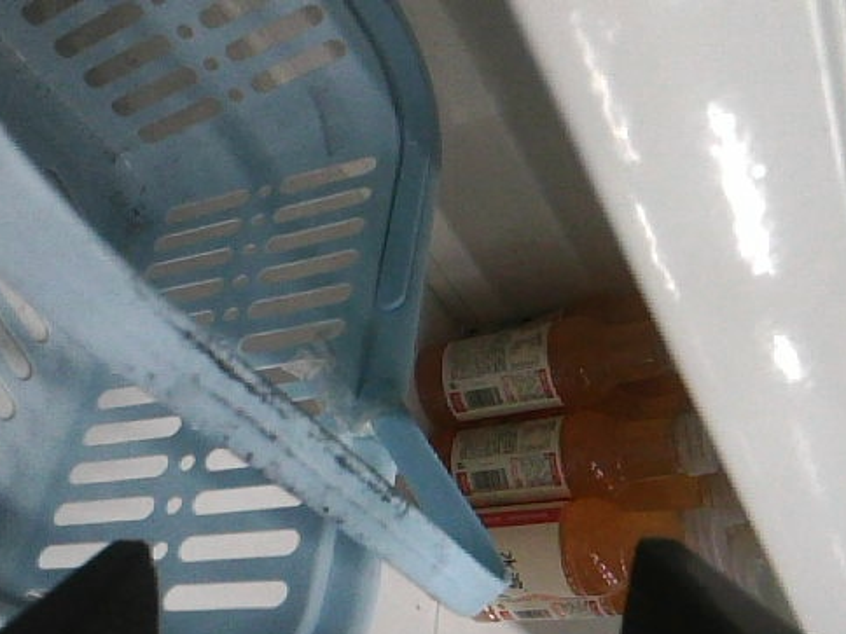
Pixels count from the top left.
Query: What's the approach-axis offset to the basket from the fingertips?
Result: 12.3 inches
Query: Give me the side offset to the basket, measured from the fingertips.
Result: Left: 4.5 inches
